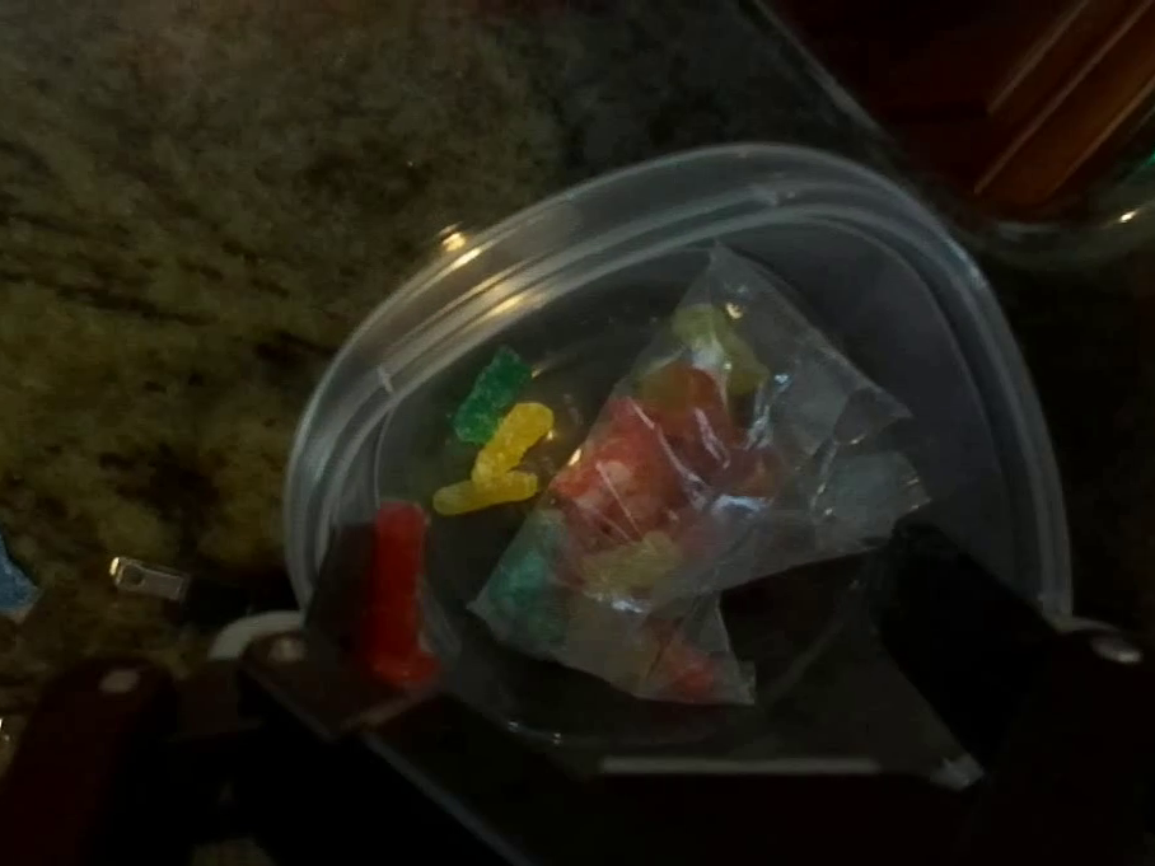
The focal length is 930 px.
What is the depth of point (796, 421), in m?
0.223
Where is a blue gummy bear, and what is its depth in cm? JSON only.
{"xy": [9, 593], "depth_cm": 26.6}
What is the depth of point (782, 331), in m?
0.222
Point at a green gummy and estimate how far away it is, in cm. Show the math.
Position in the image: (506, 373)
Opposite edges: (462, 440), (517, 357)
Size in pixels = √((517 − 462)² + (440 − 357)²) = 100 px
Physical size ≈ 2.8 cm
Depth = focal length × physical size / size in pixels = 930 × 2.8 / 100 = 26.0 cm
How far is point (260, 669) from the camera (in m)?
0.111
